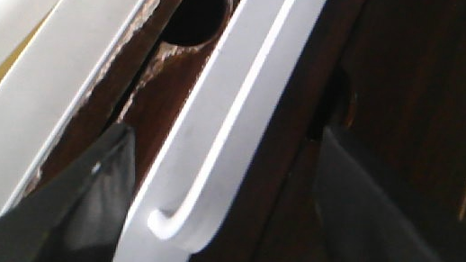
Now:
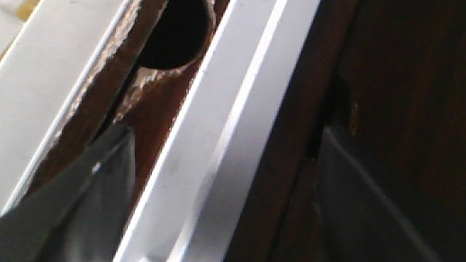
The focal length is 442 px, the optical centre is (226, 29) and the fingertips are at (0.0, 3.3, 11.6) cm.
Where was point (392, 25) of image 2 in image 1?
[394, 24]
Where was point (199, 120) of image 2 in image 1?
[212, 94]
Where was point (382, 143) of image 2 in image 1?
[377, 131]
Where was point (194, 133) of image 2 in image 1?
[207, 105]
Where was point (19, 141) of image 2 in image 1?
[53, 98]
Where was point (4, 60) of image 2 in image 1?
[44, 25]
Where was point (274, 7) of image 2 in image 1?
out of view
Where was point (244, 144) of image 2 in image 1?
[251, 118]
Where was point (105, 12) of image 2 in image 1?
out of view
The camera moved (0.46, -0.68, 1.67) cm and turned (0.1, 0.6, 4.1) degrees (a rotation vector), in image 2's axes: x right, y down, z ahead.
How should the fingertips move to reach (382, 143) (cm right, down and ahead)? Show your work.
Match in image 1: (377, 131)
Lens distortion: small
Without the rotation = (377, 131) rotated by (-0.1, -0.6, -4.1) degrees = (379, 121)
Parallax in y = 121 − 143 = -22 px
Pixels from centre = 121 − 29 = 92 px
Depth = (focal length × move down − pixels from centre × move ahead) / parallax = (442 × (-0.68) − 92 × 1.67) / (-22) = (-300.56 − 153.64) / (-22) = -454.2 / (-22) = 20.6 cm
Right of the camera = (x − centre x) × depth / focal length = (382 − 226) × 20.6 / 442 = 7.3 cm
Down from the camera = (y − centre y) × depth / focal length = (143 − 29) × 20.6 / 442 = 5.3 cm
Offset = (right, down, depth) − fingertips = (7.3, 5.3, 20.6) − (0.0, 3.3, 11.6) = (7.3, 2.0, 9.0) cm
Would the fingertips close on that exact spot? no
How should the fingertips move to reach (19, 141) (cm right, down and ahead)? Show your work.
Match in image 1: (53, 98)
Lens distortion: small
Without the rotation = (53, 98) rotated by (-0.1, -0.6, -4.1) degrees = (53, 111)
Parallax in x = 53 − 19 = 34 px
Pixels from centre = 53 − 226 = -173 px
Depth = (focal length × move right − pixels from centre × move ahead) / parallax = (442 × 0.46 − (-173) × 1.67) / 34 = (203.32 − (-288.91)) / 34 = 492.23 / 34 = 14.5 cm
Right of the camera = (x − centre x) × depth / focal length = (19 − 226) × 14.5 / 442 = -6.8 cm
Down from the camera = (y − centre y) × depth / focal length = (141 − 29) × 14.5 / 442 = 3.7 cm
Offset = (right, down, depth) − fingertips = (-6.8, 3.7, 14.5) − (0.0, 3.3, 11.6) = (-6.8, 0.4, 2.9) cm
Would the fingertips close on that exact spot? no
